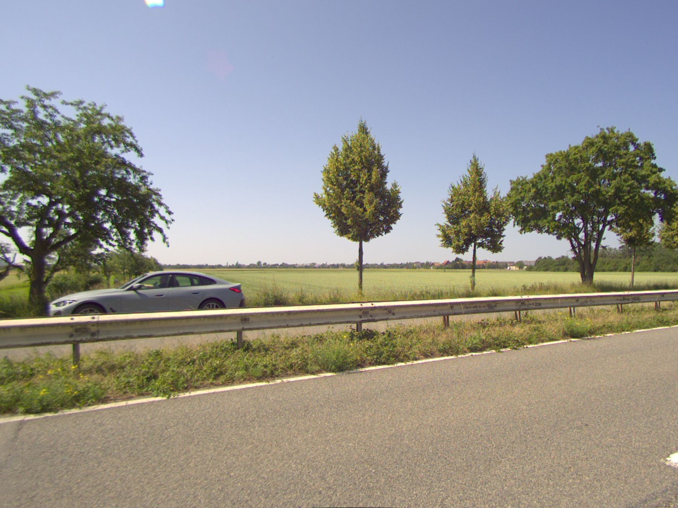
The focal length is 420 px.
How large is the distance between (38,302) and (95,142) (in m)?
5.71

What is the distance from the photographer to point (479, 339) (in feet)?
23.6

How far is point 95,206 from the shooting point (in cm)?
1579

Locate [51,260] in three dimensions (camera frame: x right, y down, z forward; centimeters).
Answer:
(-2067, 49, 3102)

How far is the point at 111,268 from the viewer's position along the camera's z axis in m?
59.8

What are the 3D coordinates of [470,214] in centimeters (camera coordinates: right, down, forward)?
(870, -250, 2726)

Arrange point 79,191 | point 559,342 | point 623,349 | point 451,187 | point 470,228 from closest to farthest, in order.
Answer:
1. point 623,349
2. point 559,342
3. point 79,191
4. point 470,228
5. point 451,187

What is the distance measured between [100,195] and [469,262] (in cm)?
2268

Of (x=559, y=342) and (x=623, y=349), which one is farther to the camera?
(x=559, y=342)

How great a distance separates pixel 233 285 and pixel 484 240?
2137cm

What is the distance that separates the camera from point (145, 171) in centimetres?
1600

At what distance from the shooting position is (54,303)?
15035 mm

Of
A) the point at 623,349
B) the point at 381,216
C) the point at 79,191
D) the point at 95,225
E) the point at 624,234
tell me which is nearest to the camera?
the point at 623,349

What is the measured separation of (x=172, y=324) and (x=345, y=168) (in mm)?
19647

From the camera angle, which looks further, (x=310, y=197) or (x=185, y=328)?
(x=310, y=197)

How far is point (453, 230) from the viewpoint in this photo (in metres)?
29.4

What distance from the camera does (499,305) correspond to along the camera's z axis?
8.57 metres

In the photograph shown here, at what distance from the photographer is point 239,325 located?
5.99 metres

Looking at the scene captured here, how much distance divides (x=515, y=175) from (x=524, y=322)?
3207cm

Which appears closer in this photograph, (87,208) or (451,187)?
(87,208)

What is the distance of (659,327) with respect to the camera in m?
9.26

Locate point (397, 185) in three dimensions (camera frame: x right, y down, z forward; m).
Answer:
(3.30, -3.69, 23.33)

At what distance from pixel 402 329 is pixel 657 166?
32992mm
